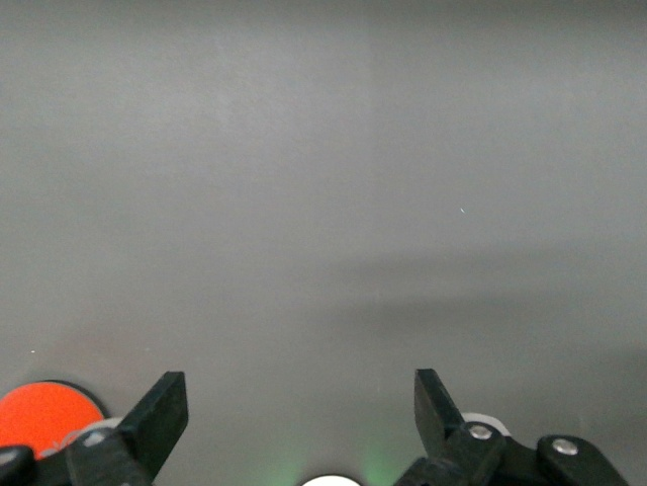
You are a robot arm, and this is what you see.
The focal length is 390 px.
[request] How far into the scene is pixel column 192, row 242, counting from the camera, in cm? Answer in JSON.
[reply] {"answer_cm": 59.9}
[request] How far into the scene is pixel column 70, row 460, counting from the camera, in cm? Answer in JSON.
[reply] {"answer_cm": 10.0}
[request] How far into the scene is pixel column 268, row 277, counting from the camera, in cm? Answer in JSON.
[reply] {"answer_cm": 61.4}
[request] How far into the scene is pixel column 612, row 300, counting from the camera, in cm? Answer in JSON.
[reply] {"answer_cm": 63.7}
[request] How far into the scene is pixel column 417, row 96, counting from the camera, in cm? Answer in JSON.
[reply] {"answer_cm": 56.3}
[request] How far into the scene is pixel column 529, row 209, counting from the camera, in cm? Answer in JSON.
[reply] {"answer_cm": 60.2}
